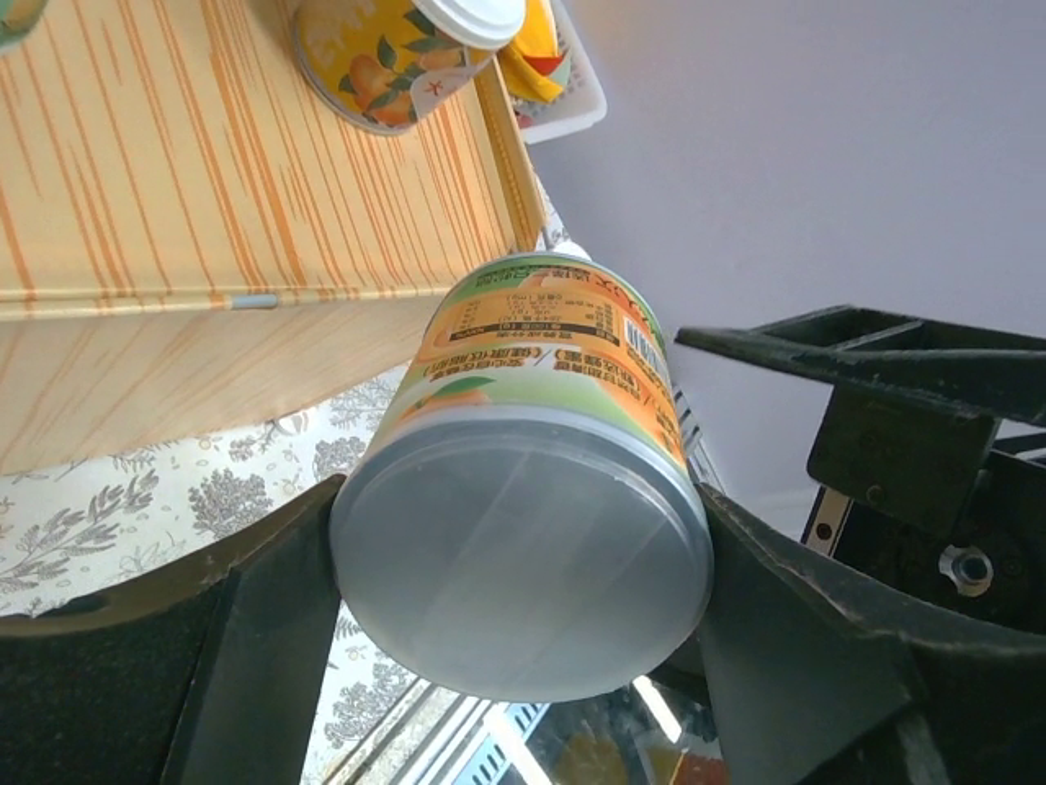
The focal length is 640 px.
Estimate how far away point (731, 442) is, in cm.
93.9
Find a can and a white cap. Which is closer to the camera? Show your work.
Can: at (520, 543), depth ~ 11.3 cm
White cap: at (487, 33), depth ~ 23.0 cm
Compare the depths: 11.3 < 23.0
Closer to the camera: can
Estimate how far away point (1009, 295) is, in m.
0.656
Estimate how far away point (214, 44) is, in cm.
22.7
